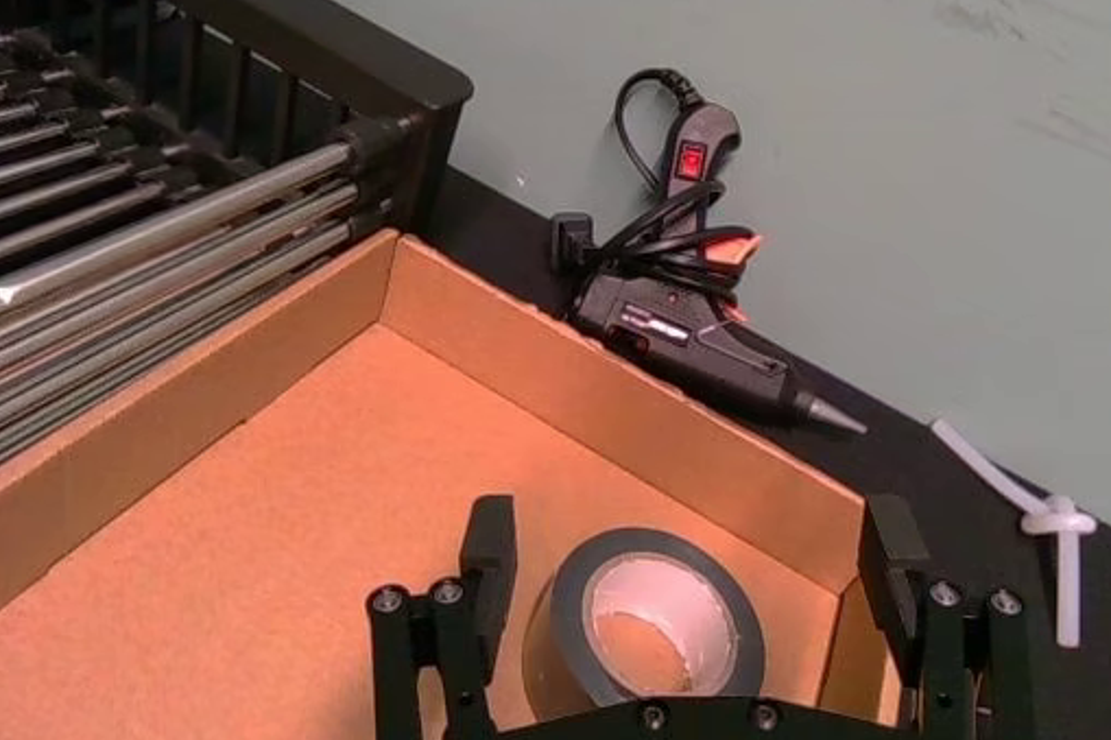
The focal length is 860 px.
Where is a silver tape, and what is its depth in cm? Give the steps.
Position in the image: (651, 612)
Edge pixels: (528, 630), (749, 604)
Size in the image = sqrt((749 - 528)**2 + (630 - 604)**2) = 223 px
Physical size ~ 5.9 cm
Depth = focal length * physical size / size in the image = 860 * 5.9 / 223 = 22.8 cm
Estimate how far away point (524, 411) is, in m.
0.30
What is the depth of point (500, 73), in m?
0.39
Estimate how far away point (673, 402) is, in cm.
27.9
